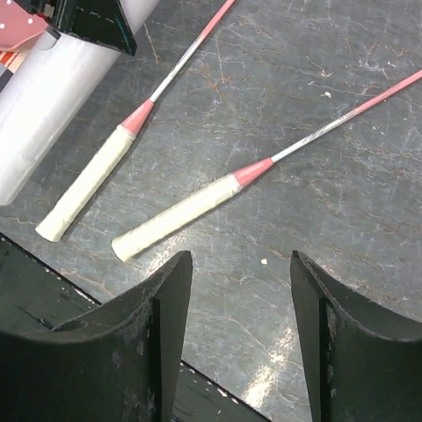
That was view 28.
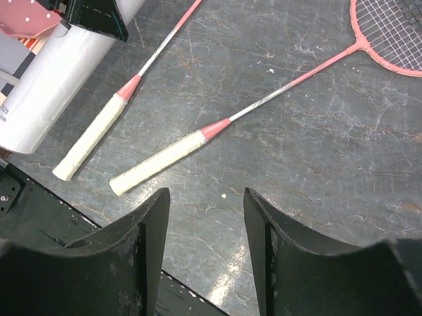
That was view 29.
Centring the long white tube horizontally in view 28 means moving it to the right.
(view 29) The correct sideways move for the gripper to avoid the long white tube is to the right.
